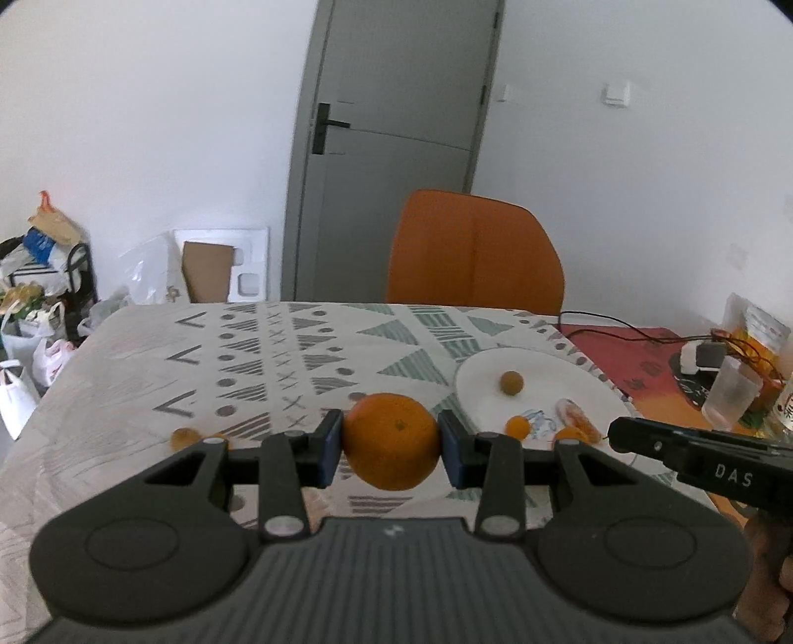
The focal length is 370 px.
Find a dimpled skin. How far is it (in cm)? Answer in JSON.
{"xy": [390, 441], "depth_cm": 12.8}
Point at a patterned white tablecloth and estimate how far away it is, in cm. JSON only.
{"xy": [278, 357], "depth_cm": 40.0}
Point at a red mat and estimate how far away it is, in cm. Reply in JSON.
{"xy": [640, 357], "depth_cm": 57.9}
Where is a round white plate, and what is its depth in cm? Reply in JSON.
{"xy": [585, 392], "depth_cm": 39.4}
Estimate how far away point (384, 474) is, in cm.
12.8
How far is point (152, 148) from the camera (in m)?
1.23
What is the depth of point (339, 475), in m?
0.28
